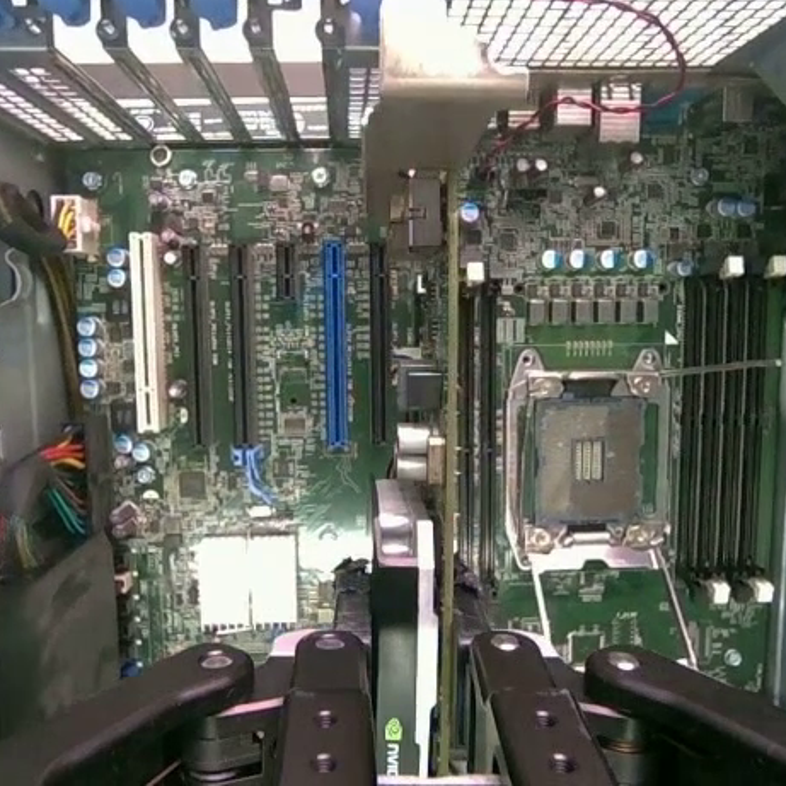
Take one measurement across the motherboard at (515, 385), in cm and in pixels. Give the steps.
Real span ≈ 31.6 cm
Edges: (80, 370), (777, 395)
Span in pixels = √((777 - 80)² + (395 - 370)²) = 697 px
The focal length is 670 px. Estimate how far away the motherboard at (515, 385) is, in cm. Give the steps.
Depth = focal length × real span / span in pixels = 670 × 31.6 / 697 = 30.4 cm
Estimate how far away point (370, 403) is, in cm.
30.2
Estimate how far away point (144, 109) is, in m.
0.242
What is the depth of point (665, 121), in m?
0.292
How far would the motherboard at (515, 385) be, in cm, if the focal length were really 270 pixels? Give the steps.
Depth = focal length × real span / span in pixels = 270 × 31.6 / 697 = 12.2 cm
